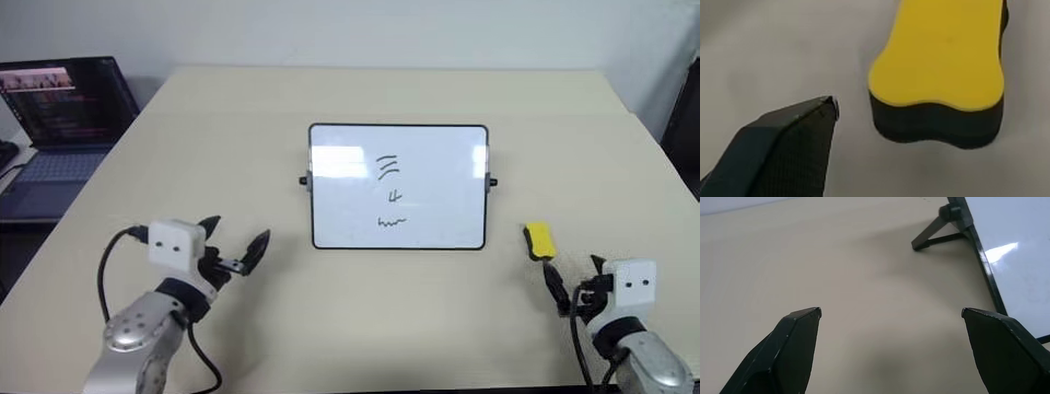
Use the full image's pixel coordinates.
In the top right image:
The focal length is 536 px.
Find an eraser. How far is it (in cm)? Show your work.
Pixel: (941, 47)
Opposite edges: (885, 47), (999, 56)
Size in the image = √((999 - 885)² + (56 - 47)²) = 114 px
Physical size ≈ 3.2 cm
Depth = focal length × physical size / size in the image = 536 × 3.2 / 114 = 15.0 cm
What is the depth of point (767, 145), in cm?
7.3
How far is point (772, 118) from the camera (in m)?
0.083
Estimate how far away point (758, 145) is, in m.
0.073
